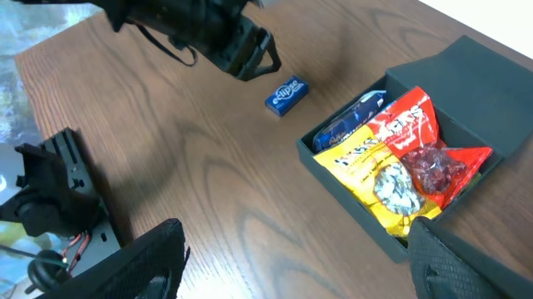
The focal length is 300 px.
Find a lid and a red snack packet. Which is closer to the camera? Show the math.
Lid: pixel (491, 93), depth: about 51.4 cm
Red snack packet: pixel (444, 166), depth: about 39.4 cm
Compare the depths: 39.4 < 51.4
Answer: red snack packet
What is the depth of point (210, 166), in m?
0.508
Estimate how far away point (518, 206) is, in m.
0.416
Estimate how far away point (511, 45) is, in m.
0.565
